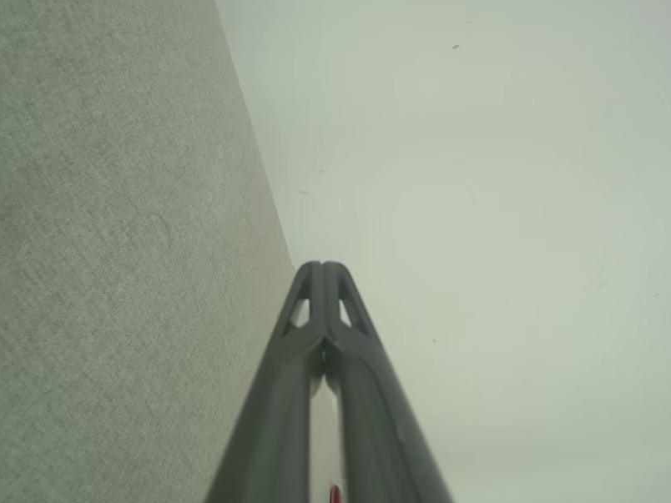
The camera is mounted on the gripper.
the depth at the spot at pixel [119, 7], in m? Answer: 0.207
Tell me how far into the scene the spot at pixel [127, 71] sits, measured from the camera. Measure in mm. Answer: 207
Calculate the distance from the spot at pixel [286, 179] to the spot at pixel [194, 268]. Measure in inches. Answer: 16.2
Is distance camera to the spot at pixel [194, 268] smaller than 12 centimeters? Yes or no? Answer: No.
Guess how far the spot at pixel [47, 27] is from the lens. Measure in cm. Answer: 15.6
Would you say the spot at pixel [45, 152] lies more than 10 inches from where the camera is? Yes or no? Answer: No.
